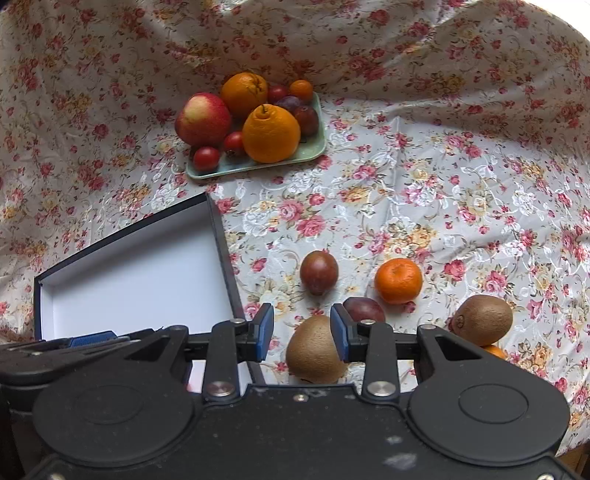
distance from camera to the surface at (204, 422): 4.5 centimeters
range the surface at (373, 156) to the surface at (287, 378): 25.8 centimeters
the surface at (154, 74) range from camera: 31.6 centimeters
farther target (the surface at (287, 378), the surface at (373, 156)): the surface at (373, 156)
